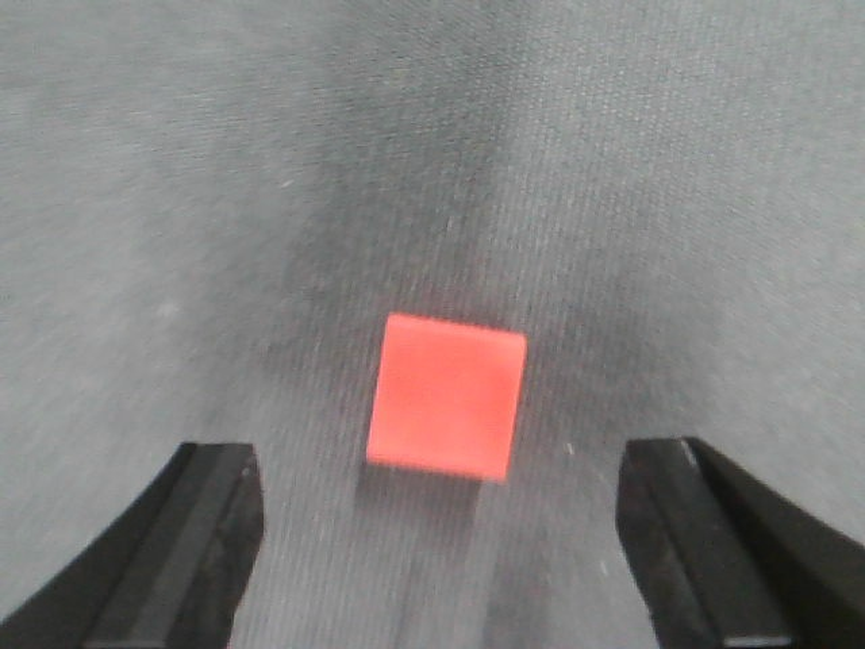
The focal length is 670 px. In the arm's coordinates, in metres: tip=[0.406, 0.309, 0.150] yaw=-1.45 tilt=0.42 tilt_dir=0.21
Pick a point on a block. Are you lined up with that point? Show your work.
Block: pixel (446, 395)
Going straight down, the gripper lands at: (436, 434)
Gap right in the picture ≈ 0.002 m
Gap up in the picture ≈ 0.010 m
Picture right, in the arm's axes = (cos(yaw), sin(yaw)) = (cos(-1.45), sin(-1.45)) = (0.121, -0.993)
Picture up, in the arm's axes = (-sin(yaw), cos(yaw)) = (0.993, 0.121)
Move = gap right × picture right + gap up × picture up = 0.002 × (0.121, -0.993) + 0.010 × (0.993, 0.121) = (0.010, -0.001) m
New position = tip + move = (0.406, 0.309) + (0.010, -0.001) = (0.416, 0.308) m
Distance to move = √(0.010² + (-0.001)²) = 0.010 m
Lined up (within 0.02 m)? 0.010 < 0.02, so yes
